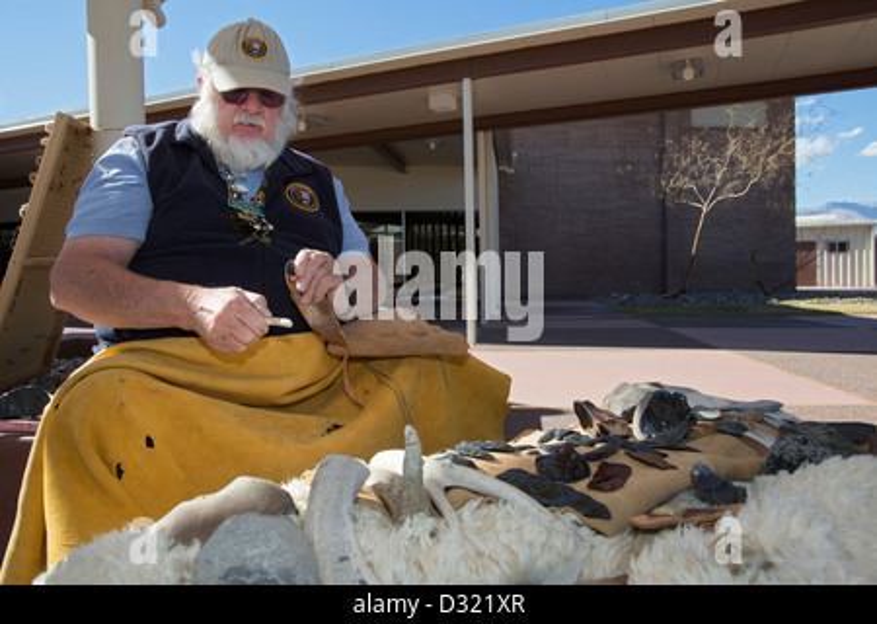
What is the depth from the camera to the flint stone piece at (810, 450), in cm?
147.5
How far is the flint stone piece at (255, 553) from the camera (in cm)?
85.8
